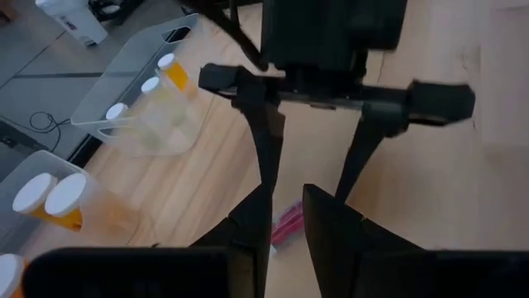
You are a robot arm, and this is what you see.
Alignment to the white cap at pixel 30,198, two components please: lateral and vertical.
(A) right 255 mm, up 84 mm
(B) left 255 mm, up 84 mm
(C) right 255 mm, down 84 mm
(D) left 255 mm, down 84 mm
(D)
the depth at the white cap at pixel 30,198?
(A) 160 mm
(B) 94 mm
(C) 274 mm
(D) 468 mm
(C)
